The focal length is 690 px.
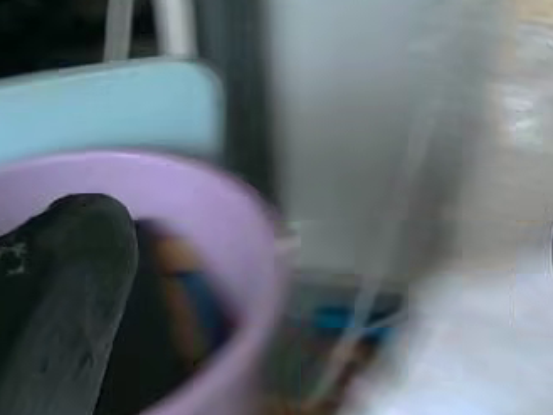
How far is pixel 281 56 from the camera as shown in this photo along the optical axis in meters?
0.85

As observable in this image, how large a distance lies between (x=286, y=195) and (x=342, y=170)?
8.8cm

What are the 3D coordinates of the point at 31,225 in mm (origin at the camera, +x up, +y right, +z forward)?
(-2, -29, 83)

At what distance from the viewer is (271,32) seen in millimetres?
838

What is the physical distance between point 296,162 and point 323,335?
24.4 cm

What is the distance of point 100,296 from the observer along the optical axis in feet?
0.29

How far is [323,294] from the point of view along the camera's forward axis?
0.94 metres

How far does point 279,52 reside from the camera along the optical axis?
84.6 centimetres

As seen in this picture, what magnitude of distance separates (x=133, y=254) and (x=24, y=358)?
0.04 metres

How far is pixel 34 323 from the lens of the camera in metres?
0.07

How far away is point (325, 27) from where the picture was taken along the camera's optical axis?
818 mm

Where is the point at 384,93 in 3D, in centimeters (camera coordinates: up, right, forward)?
(14.0, 13.3, 82.8)

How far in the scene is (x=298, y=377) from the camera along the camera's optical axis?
3.121 ft

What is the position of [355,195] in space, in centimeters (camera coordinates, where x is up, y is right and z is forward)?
(1.6, 10.4, 88.6)

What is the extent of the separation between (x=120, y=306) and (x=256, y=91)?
79.0 cm

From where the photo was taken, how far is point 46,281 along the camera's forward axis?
71mm
